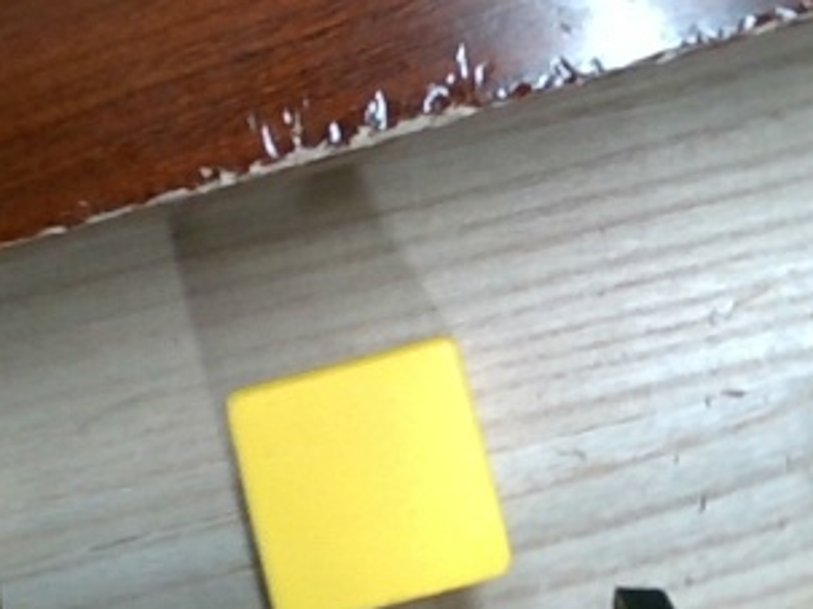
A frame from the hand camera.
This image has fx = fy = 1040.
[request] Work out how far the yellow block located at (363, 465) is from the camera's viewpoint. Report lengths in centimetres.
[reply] about 21.0 cm
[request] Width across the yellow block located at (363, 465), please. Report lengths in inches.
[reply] about 1.9 in
